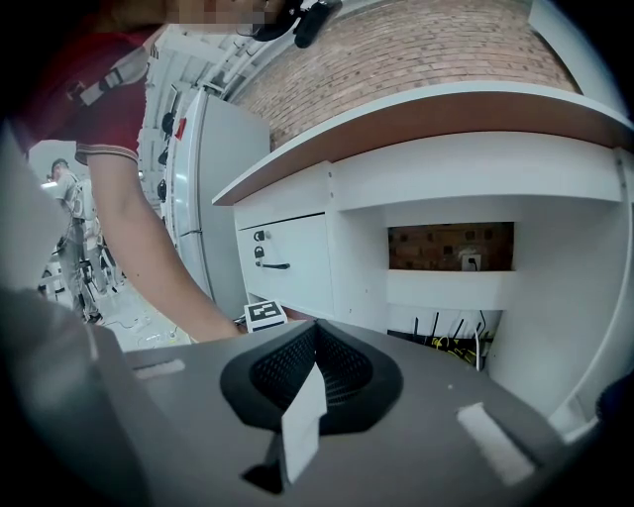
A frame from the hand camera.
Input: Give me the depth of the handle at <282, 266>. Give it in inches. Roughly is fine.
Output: Roughly 11 in.
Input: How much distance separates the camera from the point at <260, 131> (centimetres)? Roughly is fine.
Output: The camera is 83 cm from the point at <260, 131>.
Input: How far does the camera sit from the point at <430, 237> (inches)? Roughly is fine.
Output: Maybe 22 in.
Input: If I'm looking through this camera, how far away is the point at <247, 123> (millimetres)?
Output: Roughly 737 mm.
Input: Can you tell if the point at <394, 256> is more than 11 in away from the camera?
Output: Yes.
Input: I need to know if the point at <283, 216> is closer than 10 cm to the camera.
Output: No.
